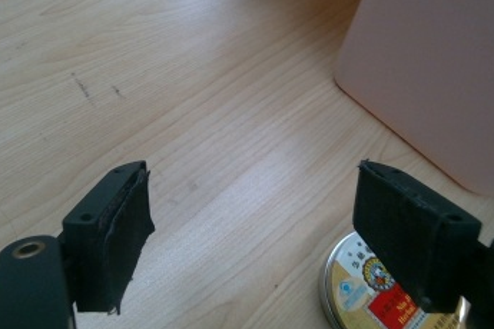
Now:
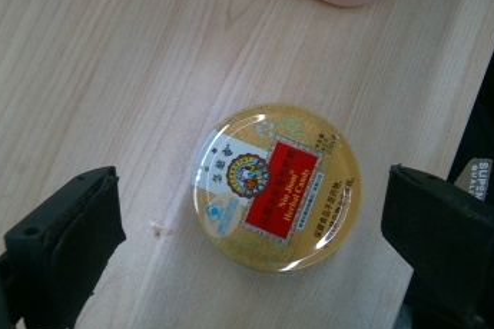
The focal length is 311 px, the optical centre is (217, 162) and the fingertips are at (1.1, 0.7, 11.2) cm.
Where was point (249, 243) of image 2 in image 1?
[366, 326]
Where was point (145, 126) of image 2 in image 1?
[295, 202]
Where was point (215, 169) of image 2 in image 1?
[356, 257]
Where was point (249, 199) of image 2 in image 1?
[375, 292]
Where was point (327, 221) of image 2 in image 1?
out of view
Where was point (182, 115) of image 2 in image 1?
[325, 208]
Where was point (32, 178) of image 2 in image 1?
[198, 197]
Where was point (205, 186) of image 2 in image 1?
[344, 266]
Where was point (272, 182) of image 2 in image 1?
[396, 287]
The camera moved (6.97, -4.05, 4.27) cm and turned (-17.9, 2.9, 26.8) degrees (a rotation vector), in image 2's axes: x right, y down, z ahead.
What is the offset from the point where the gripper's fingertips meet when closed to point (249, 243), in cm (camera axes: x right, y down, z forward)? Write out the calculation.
Same point in image 1: (366, 326)
Lens distortion: small
Corrected for the turn = (366, 326) rotated by (17.9, -2.9, -26.8) degrees = (369, 147)
Shift in x = 369 - 249 = 120 px
Pixels from centre = 369 - 217 = 152 px
Depth = (focal length * move right - pixels from centre * move ahead) / shift = (311 * 6.97 - 152 * 4.27) / 120 = (2167.67 - 649.04) / 120 = 1518.63 / 120 = 12.7 cm
Right of the camera = (x - centre x) * depth / focal length = (249 - 217) * 12.7 / 311 = 1.3 cm
Down from the camera = (y - centre y) * depth / focal length = (243 - 162) * 12.7 / 311 = 3.3 cm
Offset = (right, down, depth) - fingertips = (1.3, 3.3, 12.7) - (1.1, 0.7, 11.2) = (0.2, 2.6, 1.5) cm
Between the fingers? no
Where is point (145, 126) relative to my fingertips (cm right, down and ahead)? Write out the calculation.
Same point in image 1: (295, 202)
Lens distortion: small
Corrected for the turn = (295, 202) rotated by (17.9, -2.9, -26.8) degrees = (268, 71)
Shift in x = 268 - 145 = 123 px
Pixels from centre = 268 - 217 = 51 px
Depth = (focal length * move right - pixels from centre * move ahead) / shift = (311 * 6.97 - 51 * 4.27) / 123 = (2167.67 - 217.77) / 123 = 1949.9 / 123 = 15.9 cm
Right of the camera = (x - centre x) * depth / focal length = (145 - 217) * 15.9 / 311 = -3.7 cm
Down from the camera = (y - centre y) * depth / focal length = (126 - 162) * 15.9 / 311 = -1.8 cm
Offset = (right, down, depth) - fingertips = (-3.7, -1.8, 15.9) - (1.1, 0.7, 11.2) = (-4.8, -2.5, 4.7) cm
Between the fingers? no
